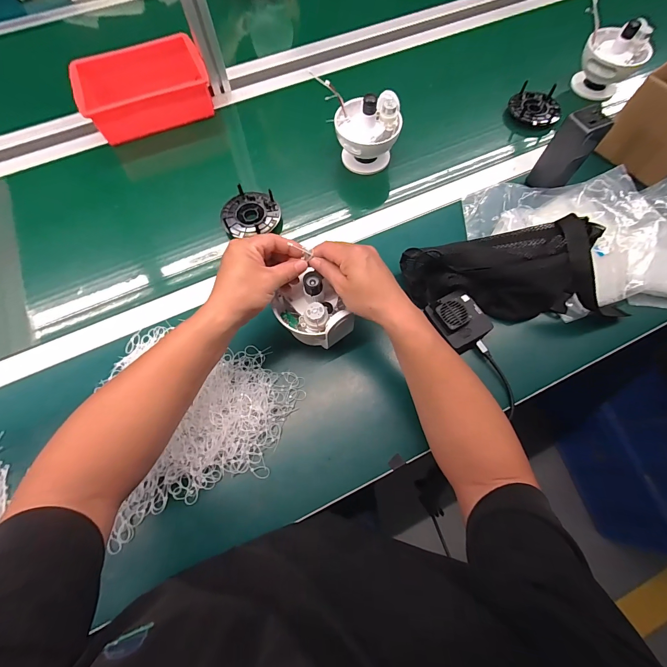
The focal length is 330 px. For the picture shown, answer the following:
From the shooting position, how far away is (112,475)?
0.992 ft

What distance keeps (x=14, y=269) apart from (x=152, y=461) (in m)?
0.459

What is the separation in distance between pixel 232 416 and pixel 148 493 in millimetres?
138

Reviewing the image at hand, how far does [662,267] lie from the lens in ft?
1.557

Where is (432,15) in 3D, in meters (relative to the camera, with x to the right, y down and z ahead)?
(0.248, -0.795, 0.813)

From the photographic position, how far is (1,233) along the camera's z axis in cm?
56.4

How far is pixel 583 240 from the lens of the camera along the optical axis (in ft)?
1.414

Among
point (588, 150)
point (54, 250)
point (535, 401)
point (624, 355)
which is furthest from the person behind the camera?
point (535, 401)

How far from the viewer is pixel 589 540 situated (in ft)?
3.283

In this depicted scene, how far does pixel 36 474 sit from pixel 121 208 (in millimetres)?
647

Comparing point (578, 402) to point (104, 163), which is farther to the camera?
point (578, 402)

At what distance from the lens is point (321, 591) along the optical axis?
0.253 m

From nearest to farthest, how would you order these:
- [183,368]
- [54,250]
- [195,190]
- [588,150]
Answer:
[183,368] → [588,150] → [54,250] → [195,190]

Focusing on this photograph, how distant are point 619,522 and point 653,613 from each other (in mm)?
272

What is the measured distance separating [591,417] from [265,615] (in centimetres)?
96.0

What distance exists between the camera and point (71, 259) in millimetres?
656

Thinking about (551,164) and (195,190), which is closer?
(551,164)

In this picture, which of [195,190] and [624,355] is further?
[195,190]

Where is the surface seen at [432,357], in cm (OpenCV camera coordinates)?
(10.6, 2.6, 34.9)

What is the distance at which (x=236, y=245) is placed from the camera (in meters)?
0.357

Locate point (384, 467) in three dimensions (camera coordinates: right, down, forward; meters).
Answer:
(0.068, 0.175, 0.427)

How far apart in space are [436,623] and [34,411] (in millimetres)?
559

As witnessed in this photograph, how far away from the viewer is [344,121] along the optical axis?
570 millimetres
